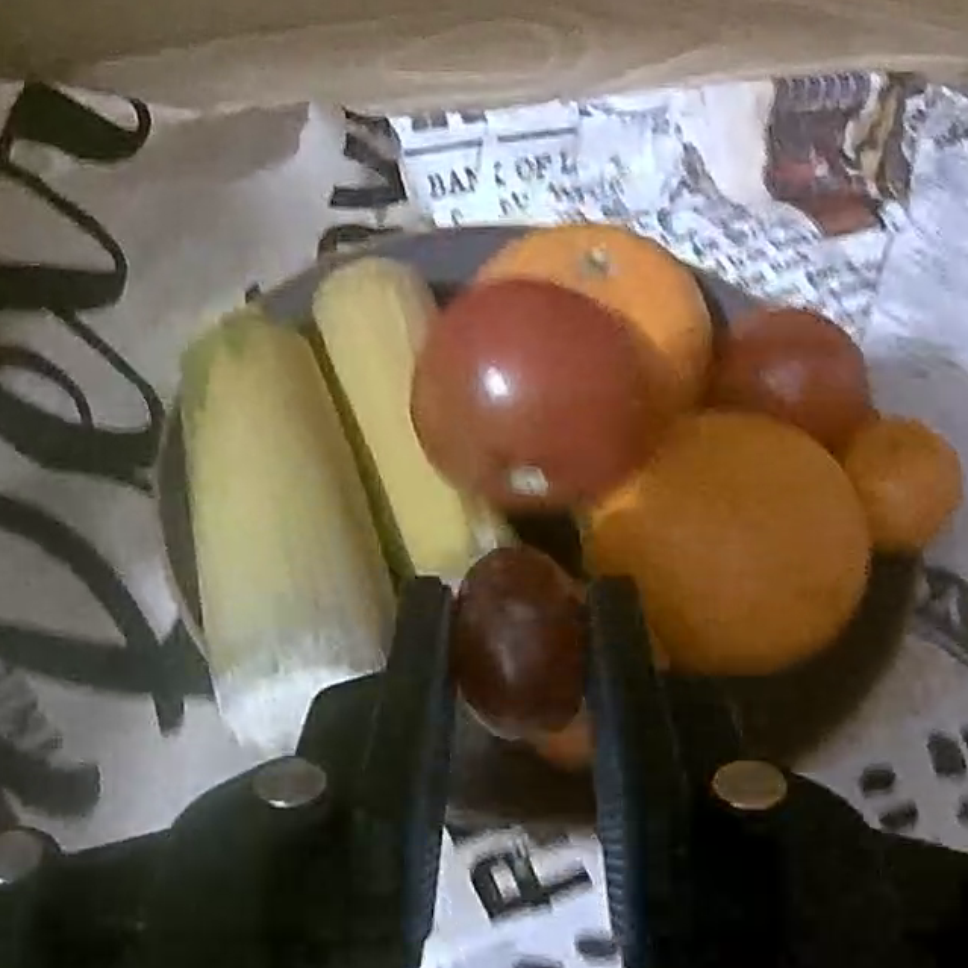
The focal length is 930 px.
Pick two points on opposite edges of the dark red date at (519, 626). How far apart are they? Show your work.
Physical size ≈ 2.5 cm
Edges: (519, 546), (519, 736)
Size in the image = 736 - 546 = 190 px
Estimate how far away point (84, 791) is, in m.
0.17
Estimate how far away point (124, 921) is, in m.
0.07
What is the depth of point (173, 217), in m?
0.26
